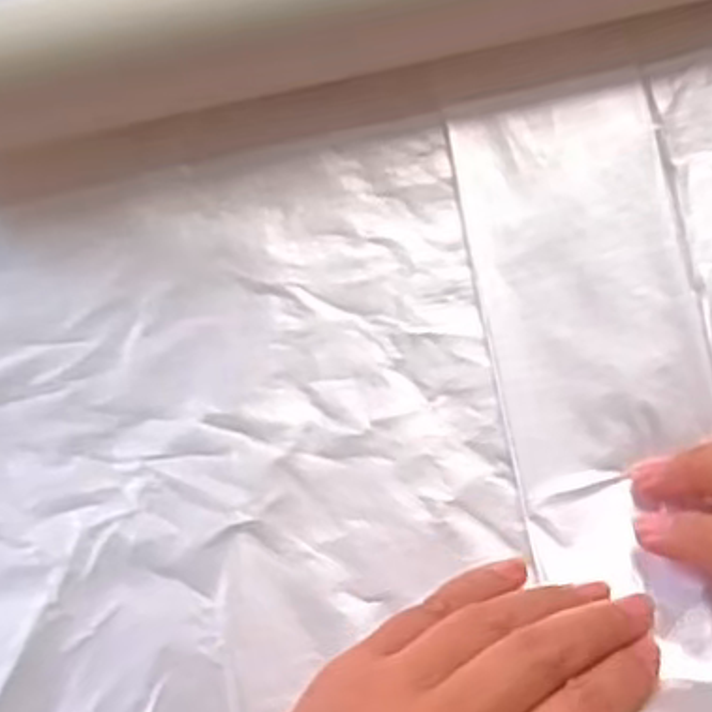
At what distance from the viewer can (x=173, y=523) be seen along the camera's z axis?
0.342 m

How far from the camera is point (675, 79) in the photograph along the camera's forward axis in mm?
366

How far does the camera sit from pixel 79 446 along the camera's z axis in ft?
1.166

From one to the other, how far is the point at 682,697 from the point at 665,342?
0.108 meters

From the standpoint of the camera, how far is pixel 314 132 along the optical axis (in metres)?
0.379

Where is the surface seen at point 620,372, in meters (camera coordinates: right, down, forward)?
(0.078, 0.005, 0.341)

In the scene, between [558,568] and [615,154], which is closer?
[558,568]

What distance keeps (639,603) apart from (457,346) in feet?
0.311

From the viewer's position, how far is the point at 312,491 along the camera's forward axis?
339mm

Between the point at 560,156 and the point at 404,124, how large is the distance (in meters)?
0.050

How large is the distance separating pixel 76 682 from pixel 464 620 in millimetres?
118

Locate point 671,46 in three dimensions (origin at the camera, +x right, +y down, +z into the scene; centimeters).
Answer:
(10.0, -9.7, 37.2)

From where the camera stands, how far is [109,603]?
1.107ft

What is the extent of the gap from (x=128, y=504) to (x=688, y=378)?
6.60 inches

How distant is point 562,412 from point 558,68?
0.369 feet

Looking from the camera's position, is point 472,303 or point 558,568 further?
point 472,303

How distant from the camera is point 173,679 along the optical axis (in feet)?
1.072

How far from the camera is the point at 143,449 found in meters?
0.352

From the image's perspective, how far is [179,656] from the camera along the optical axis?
32.9 centimetres

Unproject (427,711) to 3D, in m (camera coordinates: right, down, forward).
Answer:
(0.016, 0.081, 0.259)

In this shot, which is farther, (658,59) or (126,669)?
(658,59)
